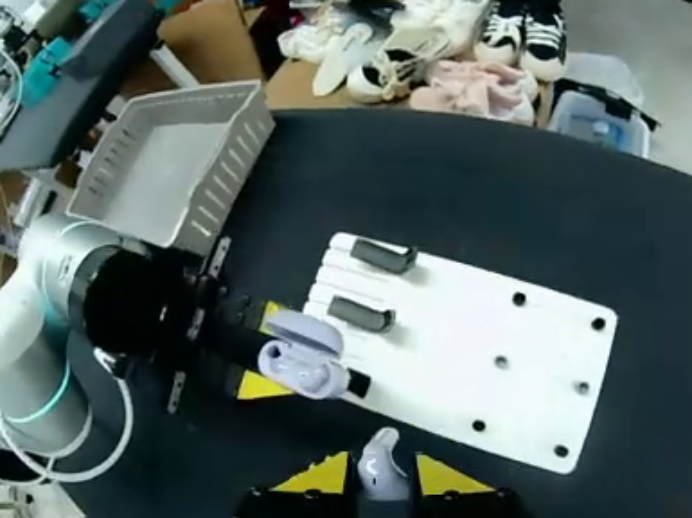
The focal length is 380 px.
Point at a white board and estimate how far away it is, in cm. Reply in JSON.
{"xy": [489, 364], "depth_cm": 33.1}
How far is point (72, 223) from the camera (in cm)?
27.2
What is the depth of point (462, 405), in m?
0.33
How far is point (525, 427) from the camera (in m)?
0.31
